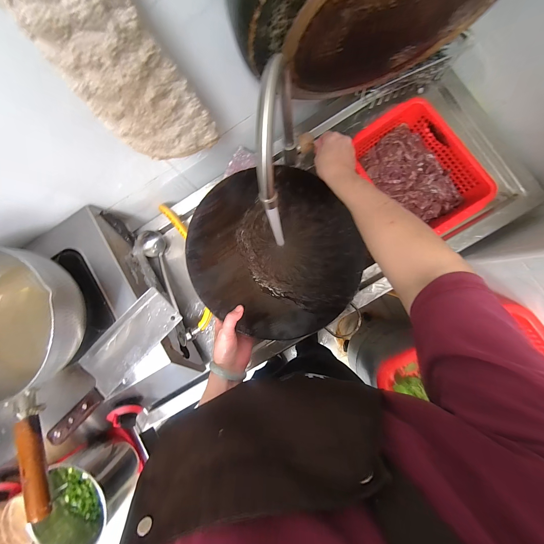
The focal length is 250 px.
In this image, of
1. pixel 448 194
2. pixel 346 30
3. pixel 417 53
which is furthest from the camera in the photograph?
pixel 448 194

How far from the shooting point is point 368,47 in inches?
11.93

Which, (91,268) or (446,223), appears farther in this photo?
(446,223)

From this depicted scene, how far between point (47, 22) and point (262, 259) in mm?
357

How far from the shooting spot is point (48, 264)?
0.358m

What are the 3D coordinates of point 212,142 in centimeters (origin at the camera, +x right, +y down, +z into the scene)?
(-8.2, -17.8, 33.6)

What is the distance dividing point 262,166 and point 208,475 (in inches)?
11.86

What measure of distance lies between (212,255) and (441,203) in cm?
49.5

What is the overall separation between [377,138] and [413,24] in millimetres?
281

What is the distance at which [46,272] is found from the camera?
1.122 ft

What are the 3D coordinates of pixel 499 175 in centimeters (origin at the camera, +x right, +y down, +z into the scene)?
(43.6, -18.6, 48.0)

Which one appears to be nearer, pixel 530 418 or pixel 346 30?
pixel 530 418

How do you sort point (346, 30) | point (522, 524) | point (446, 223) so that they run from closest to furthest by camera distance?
point (522, 524)
point (346, 30)
point (446, 223)

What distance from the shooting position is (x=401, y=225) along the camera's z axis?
0.309 metres

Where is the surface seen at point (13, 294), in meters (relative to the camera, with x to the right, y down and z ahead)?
(-0.476, 0.041, 0.447)

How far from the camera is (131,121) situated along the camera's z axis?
0.241 meters

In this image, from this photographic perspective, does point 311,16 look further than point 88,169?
No

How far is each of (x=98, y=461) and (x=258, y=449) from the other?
47.1 cm

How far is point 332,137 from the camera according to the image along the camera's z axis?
15.54 inches

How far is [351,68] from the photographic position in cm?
33.5

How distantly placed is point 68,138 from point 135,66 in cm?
35.5

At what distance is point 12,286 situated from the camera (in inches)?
17.47

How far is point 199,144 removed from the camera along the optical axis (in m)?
0.314
